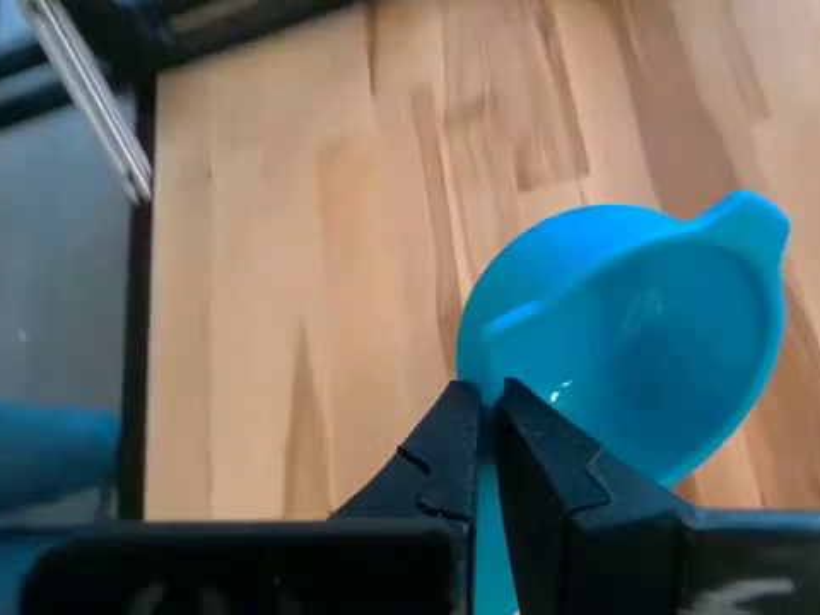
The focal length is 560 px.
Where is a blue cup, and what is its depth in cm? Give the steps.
Pixel: (624, 313)
Edge pixels: (507, 246), (771, 368)
Size in pixels = √((771 − 507)² + (368 − 246)²) = 291 px
Physical size ≈ 6.2 cm
Distance from the camera = focal length × physical size ÷ size in pixels = 560 × 6.2 ÷ 291 = 11.9 cm
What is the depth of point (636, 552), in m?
0.046
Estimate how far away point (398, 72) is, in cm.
38.9
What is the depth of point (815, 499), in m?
0.257
